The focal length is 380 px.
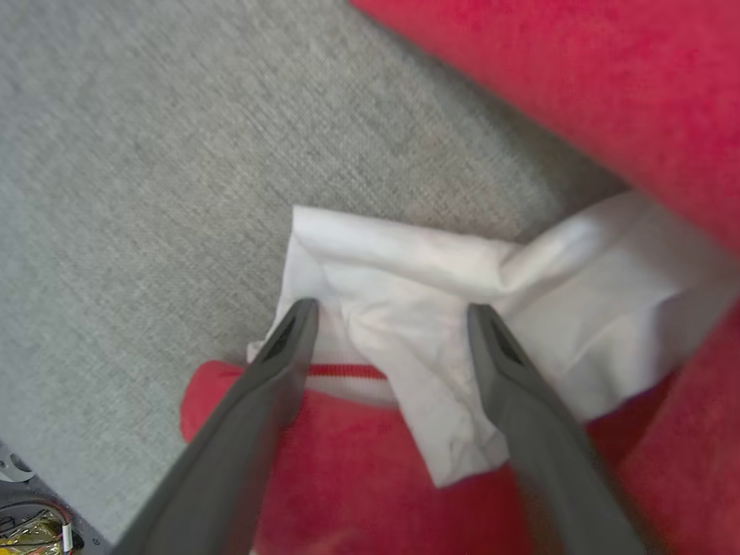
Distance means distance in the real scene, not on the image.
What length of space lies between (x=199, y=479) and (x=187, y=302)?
6.6 cm

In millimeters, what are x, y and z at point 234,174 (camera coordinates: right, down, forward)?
(-38, -29, 107)

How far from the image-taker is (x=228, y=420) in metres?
0.071

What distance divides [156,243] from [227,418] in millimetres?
67

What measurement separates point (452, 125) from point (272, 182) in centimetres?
5.1

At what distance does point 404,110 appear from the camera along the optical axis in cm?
9.7

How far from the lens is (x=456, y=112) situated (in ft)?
0.318

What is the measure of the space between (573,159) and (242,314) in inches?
4.01

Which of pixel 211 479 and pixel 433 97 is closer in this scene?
pixel 211 479

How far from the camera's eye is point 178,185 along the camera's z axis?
10.8 centimetres

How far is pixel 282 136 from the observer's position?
0.334 feet

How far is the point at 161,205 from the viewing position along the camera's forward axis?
110 millimetres

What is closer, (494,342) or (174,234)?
(494,342)

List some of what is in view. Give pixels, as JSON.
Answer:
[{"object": "white sleeve", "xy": [425, 262]}]

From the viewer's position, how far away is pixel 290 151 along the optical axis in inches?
4.05

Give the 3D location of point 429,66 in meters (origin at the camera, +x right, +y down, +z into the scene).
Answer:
(0.015, -0.054, 0.096)

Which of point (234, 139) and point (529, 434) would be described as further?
point (234, 139)

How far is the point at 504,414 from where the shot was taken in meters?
0.081
